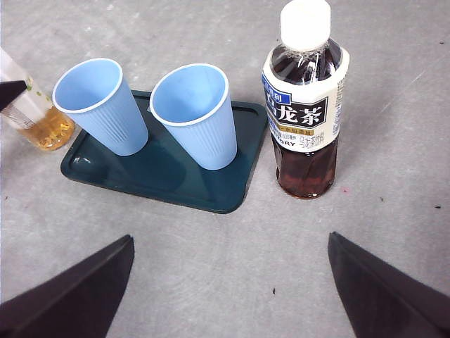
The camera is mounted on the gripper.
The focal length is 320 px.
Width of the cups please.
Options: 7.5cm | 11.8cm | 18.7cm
7.5cm
